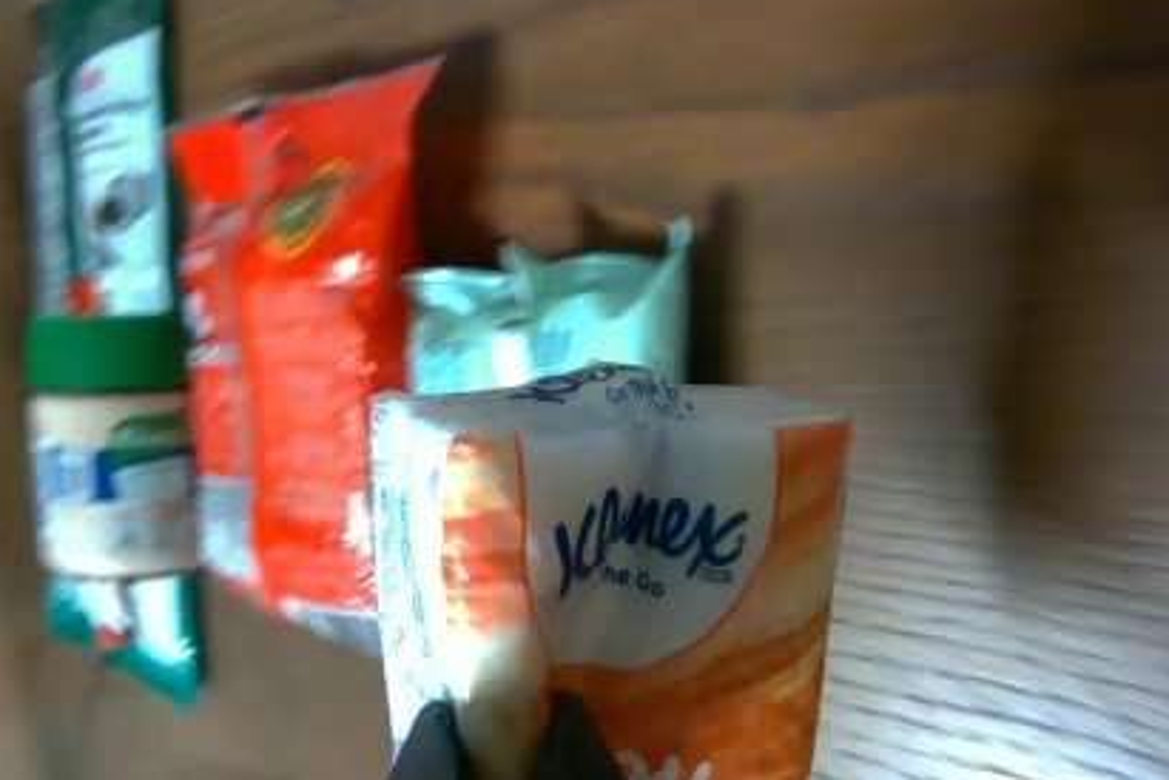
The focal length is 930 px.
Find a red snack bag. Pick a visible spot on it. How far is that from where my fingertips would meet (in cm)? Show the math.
Where the fingertips would meet: pixel (482, 776), depth ≈ 9.5 cm
Red snack bag: pixel (294, 166), depth ≈ 24.8 cm
Forward = object depth - fingertip depth = 24.8 - 9.5 = 15.3 cm
Right of the fingertips ≈ -5.1 cm
Down from the fingertips ≈ -10.8 cm
Straight-line distance = √(forward² + right² + down²) = √(15.3² + (-5.1)² + (-10.8)²) = 19.4 cm
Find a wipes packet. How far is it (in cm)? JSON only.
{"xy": [513, 325], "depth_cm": 19.7}
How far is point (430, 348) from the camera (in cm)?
21.6
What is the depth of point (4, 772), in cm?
59.3
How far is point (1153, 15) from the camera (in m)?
0.133
